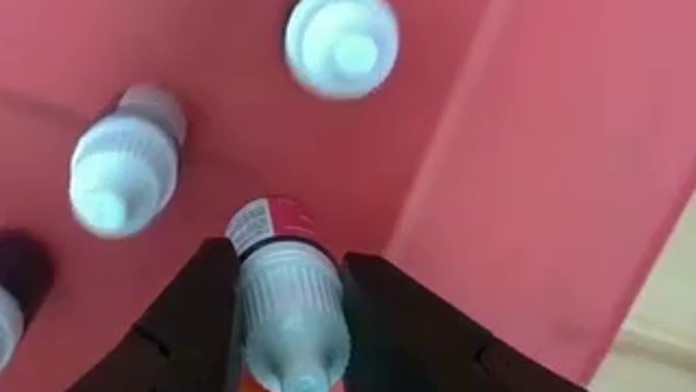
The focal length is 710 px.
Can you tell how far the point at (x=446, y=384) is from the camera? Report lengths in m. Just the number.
0.069
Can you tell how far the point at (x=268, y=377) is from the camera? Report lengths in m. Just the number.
0.094
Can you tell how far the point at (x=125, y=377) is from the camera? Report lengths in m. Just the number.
0.063
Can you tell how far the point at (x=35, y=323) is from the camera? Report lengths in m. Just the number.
0.155
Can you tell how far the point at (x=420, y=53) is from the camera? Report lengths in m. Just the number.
0.147
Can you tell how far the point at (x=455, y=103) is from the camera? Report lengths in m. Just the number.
0.151
